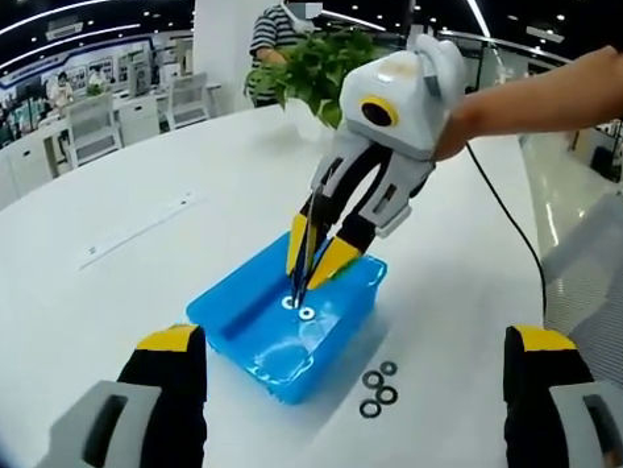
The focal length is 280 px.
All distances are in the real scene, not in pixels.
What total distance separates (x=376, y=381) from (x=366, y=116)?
220 millimetres

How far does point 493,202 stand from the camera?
1.591 feet

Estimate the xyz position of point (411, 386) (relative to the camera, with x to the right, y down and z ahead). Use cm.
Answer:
(8.4, 14.1, 21.3)

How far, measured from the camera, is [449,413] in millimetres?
184

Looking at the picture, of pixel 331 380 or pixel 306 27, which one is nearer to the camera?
pixel 331 380

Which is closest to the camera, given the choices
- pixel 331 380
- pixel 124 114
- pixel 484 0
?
pixel 331 380

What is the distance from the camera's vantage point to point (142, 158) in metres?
0.704

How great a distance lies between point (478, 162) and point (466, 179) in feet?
0.538

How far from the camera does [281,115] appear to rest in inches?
43.43

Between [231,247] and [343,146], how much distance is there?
23.3 cm

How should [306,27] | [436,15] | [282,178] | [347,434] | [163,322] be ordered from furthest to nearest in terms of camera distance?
[436,15] → [306,27] → [282,178] → [163,322] → [347,434]

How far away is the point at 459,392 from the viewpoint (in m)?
0.200

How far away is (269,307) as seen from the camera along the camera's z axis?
29.5cm

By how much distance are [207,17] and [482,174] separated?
11.634ft

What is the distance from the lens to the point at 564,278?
28.5 centimetres

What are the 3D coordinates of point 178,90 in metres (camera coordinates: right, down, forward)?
(-1.374, -1.350, 2.269)

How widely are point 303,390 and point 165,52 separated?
593.0 cm

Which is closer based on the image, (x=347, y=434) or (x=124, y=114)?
(x=347, y=434)

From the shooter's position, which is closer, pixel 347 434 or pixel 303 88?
pixel 347 434

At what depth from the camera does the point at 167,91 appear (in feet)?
7.391

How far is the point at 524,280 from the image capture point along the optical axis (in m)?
0.303

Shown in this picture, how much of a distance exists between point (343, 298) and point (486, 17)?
603.6cm

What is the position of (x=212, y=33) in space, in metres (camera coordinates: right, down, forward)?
(-1.281, -2.285, 2.526)
